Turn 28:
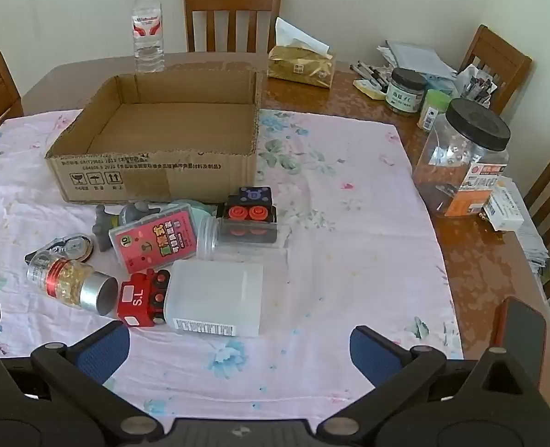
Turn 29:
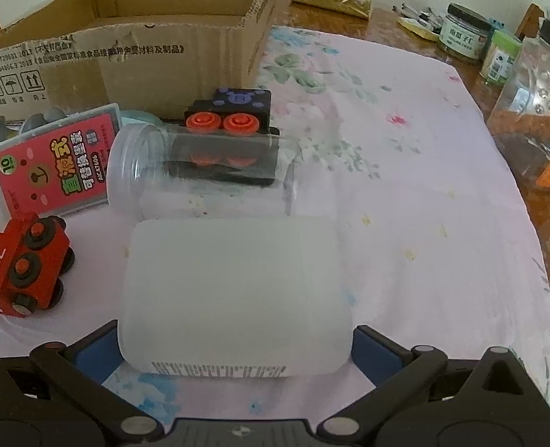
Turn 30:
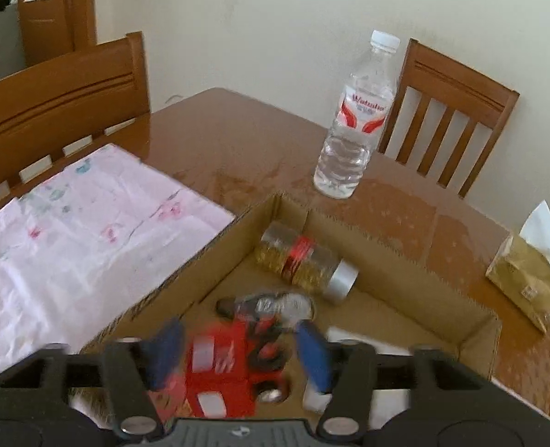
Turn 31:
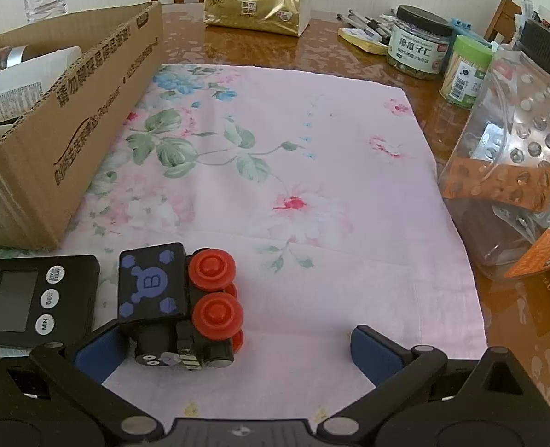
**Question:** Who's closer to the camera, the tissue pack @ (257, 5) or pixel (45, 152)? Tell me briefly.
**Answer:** Pixel (45, 152) is in front.

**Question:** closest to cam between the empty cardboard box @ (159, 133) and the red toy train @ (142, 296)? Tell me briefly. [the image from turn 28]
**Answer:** The red toy train, by the look of it.

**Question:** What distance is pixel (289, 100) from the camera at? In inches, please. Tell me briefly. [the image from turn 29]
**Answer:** Approximately 10.7 inches.

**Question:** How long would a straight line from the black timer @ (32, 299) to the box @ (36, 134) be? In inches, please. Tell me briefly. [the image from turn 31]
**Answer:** roughly 3.2 inches

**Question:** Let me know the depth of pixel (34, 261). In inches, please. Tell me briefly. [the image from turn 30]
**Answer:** Depth: 11.6 inches.

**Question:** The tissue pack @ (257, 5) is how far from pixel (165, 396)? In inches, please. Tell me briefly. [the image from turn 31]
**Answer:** approx 17.2 inches

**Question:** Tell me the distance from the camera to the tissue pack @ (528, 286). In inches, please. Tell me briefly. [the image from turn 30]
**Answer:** Close to 13.8 inches.

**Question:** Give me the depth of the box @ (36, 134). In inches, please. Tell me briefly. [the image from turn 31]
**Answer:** It's roughly 5.0 inches from the lens.

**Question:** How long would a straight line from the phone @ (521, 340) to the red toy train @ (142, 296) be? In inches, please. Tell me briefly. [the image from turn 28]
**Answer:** 16.5 inches

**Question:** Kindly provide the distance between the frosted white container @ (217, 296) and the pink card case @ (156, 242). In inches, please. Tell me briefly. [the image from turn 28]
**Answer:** roughly 3.7 inches

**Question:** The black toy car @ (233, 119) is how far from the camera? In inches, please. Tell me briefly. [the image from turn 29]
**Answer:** Estimated at 7.2 inches.

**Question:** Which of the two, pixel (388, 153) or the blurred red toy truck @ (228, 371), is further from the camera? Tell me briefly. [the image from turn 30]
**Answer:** Probably pixel (388, 153).

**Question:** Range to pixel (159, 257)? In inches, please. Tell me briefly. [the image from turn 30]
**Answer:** About 13.0 inches.

